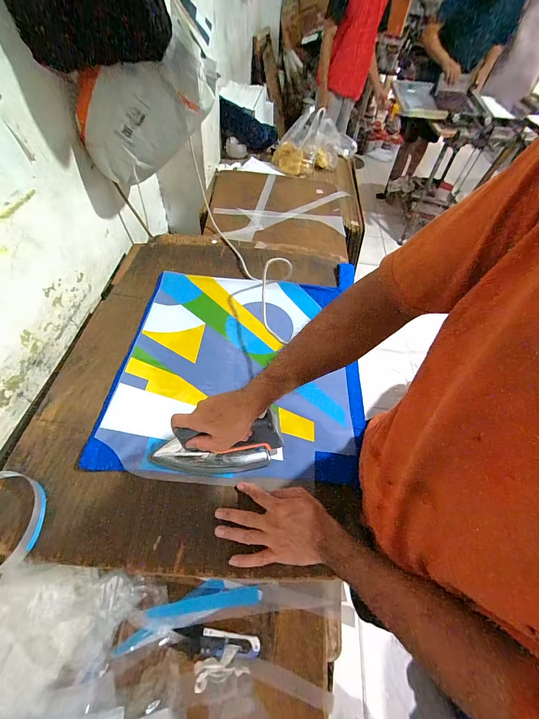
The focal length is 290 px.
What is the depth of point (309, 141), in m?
1.096
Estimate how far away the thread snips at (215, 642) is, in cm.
40.0
